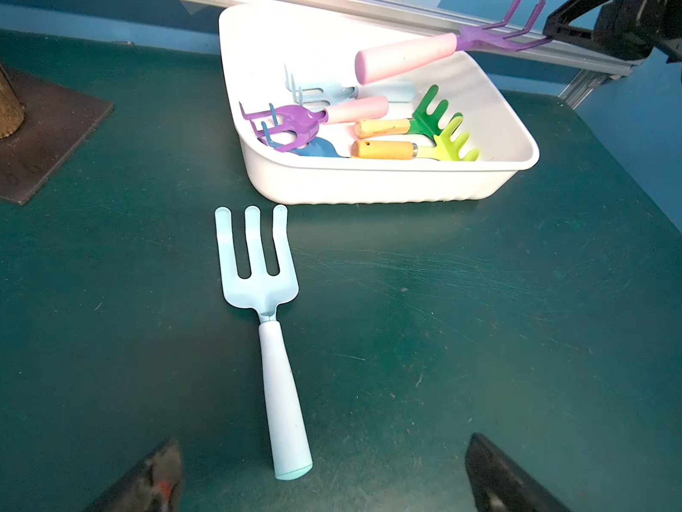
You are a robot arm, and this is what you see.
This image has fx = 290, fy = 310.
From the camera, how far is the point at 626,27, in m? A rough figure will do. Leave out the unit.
0.22
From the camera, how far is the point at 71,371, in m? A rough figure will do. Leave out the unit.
0.18
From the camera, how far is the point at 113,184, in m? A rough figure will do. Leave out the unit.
0.25
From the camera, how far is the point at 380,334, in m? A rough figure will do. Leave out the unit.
0.26
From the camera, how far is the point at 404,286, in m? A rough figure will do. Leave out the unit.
0.29
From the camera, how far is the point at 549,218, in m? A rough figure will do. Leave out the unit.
0.41
